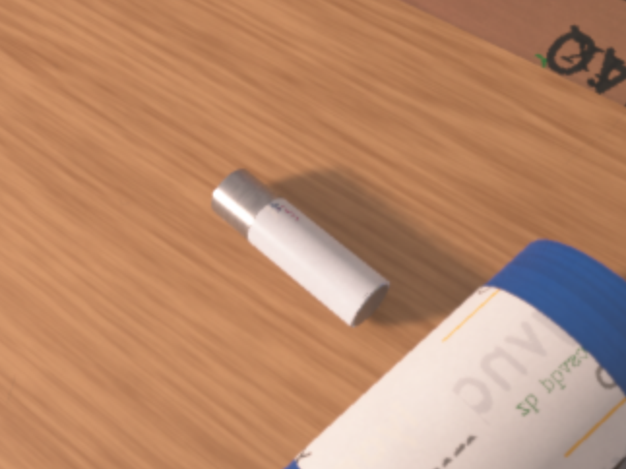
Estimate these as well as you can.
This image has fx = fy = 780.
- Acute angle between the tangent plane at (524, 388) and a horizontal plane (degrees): 1
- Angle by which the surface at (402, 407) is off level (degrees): 34
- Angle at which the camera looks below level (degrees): 66
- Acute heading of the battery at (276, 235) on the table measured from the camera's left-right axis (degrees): 42
